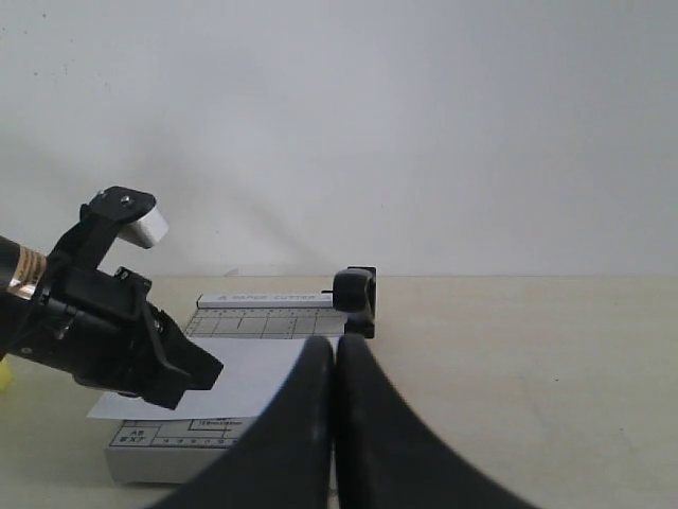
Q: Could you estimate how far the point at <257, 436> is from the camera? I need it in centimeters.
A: It's 7.6 cm away.
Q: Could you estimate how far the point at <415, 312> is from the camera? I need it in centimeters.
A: It's 60.8 cm away.
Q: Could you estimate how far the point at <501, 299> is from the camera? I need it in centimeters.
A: It's 62.7 cm away.
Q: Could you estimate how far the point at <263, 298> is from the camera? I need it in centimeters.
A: It's 56.7 cm away.
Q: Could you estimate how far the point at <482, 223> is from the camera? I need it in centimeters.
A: It's 66.1 cm away.
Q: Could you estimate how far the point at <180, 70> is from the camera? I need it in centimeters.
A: It's 62.4 cm away.
